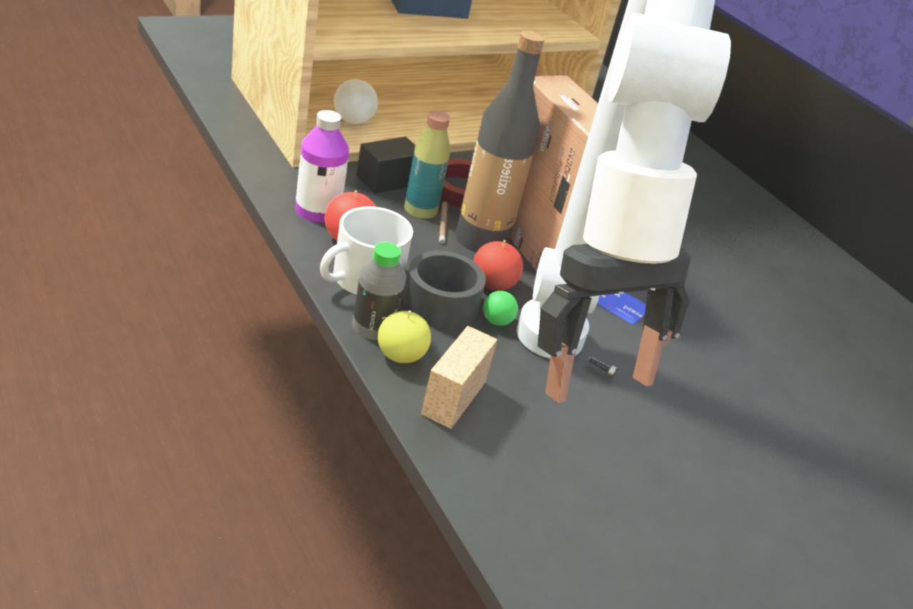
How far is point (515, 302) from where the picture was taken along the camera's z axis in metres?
1.149

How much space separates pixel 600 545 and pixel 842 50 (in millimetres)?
3030

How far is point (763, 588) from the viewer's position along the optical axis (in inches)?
36.07

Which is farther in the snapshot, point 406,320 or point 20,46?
point 20,46

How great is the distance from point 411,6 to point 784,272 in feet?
2.272

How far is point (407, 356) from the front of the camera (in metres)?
1.048

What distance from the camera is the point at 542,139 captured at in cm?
121.8

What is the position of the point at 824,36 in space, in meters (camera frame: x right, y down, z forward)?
(1.355, -0.987, 3.439)

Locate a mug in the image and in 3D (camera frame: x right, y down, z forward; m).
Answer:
[366,232], at (-0.115, -0.093, 1.203)

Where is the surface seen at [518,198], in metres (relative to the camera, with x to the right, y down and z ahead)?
(0.082, -0.141, 1.246)

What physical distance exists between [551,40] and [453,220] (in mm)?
355

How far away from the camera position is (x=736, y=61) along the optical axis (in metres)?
1.611

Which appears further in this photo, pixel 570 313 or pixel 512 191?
pixel 512 191

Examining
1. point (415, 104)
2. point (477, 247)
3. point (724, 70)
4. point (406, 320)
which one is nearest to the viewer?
point (724, 70)

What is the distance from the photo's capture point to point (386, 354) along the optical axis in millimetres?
1055

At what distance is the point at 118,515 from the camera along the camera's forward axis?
5.626ft

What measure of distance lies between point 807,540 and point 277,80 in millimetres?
935

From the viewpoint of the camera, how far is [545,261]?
1.080 meters
